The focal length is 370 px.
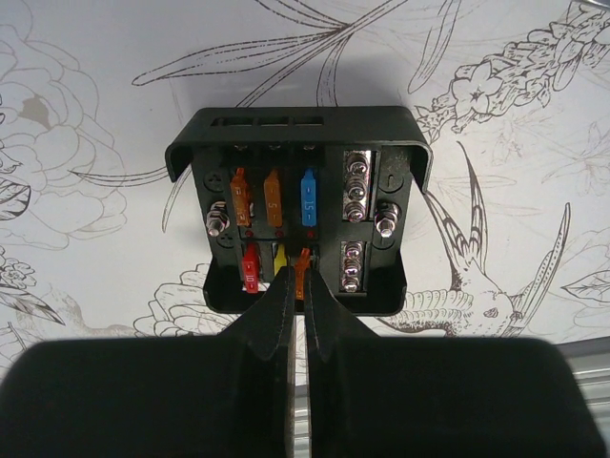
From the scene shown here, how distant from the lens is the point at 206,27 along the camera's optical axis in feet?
0.42

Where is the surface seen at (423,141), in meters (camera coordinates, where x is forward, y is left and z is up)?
(0.117, -0.037, 0.028)

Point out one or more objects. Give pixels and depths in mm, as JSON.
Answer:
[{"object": "fuse box", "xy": [381, 129], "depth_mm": 123}, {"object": "orange fuse", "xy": [303, 260], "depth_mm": 151}]

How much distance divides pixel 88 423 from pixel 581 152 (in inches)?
7.27

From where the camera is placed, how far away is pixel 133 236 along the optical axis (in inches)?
7.46

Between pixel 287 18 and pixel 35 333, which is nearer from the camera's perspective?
pixel 287 18

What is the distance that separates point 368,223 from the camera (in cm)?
14.5

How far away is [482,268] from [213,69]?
0.521 ft

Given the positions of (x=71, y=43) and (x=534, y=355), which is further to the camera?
(x=71, y=43)

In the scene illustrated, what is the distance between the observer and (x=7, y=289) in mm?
220

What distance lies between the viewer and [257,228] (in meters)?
0.15

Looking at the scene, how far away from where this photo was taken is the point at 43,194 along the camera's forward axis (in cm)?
17.5

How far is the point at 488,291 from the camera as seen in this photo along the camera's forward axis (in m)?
0.20

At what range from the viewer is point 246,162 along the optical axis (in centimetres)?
13.3

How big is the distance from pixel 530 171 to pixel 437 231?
1.84 inches

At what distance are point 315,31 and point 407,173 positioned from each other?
60 mm

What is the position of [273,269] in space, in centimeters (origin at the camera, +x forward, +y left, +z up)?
(16.0, 1.4, -1.7)

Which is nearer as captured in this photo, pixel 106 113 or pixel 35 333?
pixel 106 113
